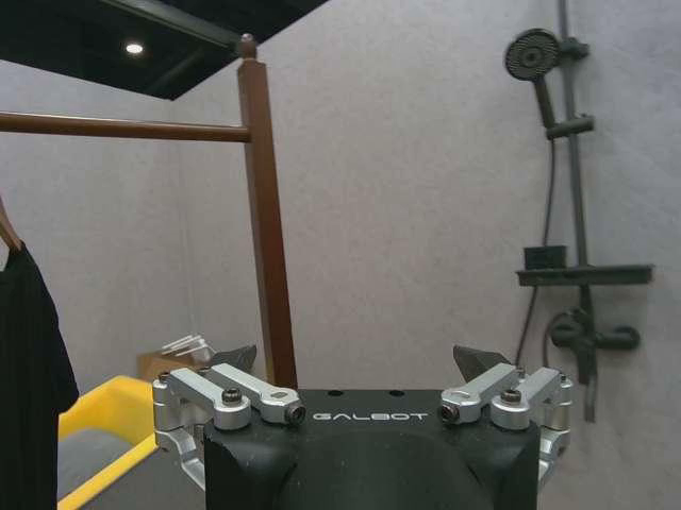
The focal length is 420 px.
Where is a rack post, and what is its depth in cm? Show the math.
Location: (253, 92)
Edge pixels: (251, 213), (279, 210)
Apparent size = sqrt((279 - 251)^2 + (213 - 210)^2) = 28 px
Physical size ≈ 4.1 cm
Distance = focal length * physical size / apparent size = 420 * 4.1 / 28 = 61.5 cm
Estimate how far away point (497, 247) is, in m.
1.210
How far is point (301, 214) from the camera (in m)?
1.749
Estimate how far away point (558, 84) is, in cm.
107.5
